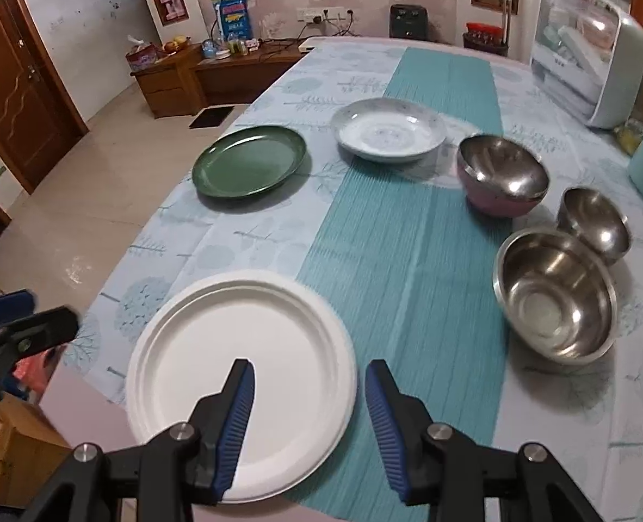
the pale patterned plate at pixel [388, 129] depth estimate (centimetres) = 49
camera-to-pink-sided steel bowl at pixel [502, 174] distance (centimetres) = 37
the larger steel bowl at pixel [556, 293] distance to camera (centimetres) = 30
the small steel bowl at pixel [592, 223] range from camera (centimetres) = 31
